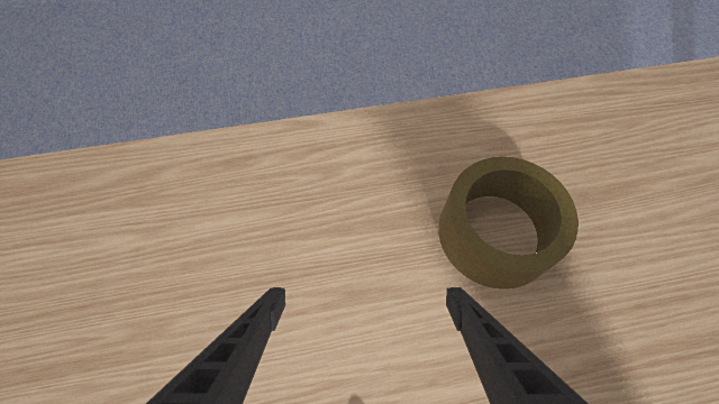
1. Range to the spot at (41,139)? A rough figure will do.
149 centimetres
2. How far is the spot at (648,308) from me, looking through this camera? A rough figure will do.
35 centimetres
3. Using depth, how far is the spot at (309,360) from the spot at (648,308)? A rough figure will do.
28 centimetres
